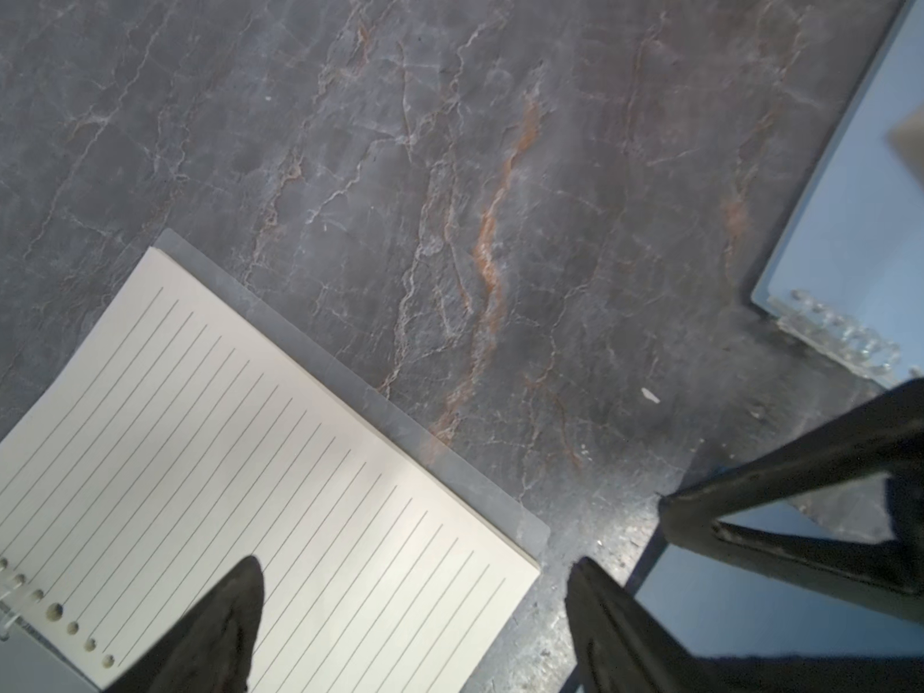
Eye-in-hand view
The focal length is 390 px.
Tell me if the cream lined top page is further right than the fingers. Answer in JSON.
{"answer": false}
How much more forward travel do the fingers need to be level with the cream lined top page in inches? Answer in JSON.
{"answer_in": 2.7}
